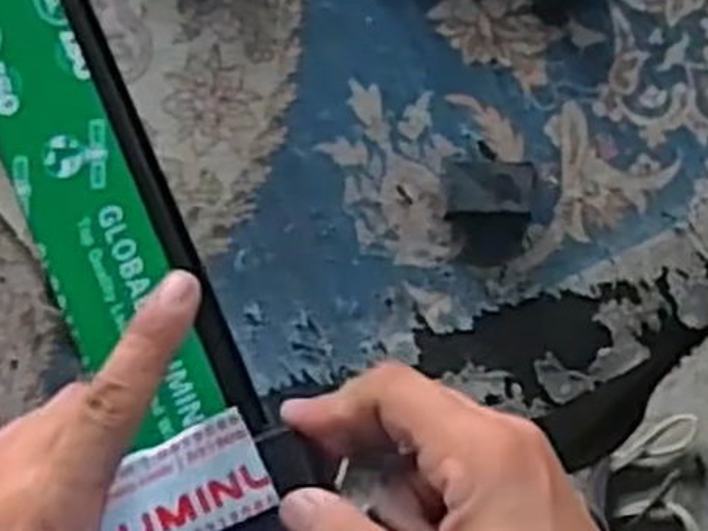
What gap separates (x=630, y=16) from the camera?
524 millimetres

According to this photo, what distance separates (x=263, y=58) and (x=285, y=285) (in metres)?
0.113

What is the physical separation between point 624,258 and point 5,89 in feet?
0.916

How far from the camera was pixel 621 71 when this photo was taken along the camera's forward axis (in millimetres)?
524

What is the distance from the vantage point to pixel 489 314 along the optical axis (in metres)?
0.527

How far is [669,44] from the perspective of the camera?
1.708ft

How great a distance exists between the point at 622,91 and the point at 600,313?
0.364 feet

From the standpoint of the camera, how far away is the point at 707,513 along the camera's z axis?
4.080 ft

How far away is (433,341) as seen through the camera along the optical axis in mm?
531

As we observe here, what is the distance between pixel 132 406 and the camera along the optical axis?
0.359 metres

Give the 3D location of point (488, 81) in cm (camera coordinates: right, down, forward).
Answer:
(6.8, -9.2, 53.4)

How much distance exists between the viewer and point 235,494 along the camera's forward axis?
0.378 m

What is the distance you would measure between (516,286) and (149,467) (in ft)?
0.684

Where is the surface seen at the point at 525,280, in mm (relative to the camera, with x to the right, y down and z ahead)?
(85, 7, 524)

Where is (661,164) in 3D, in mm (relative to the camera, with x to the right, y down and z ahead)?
(152, -50, 517)

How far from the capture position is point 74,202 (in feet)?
1.310
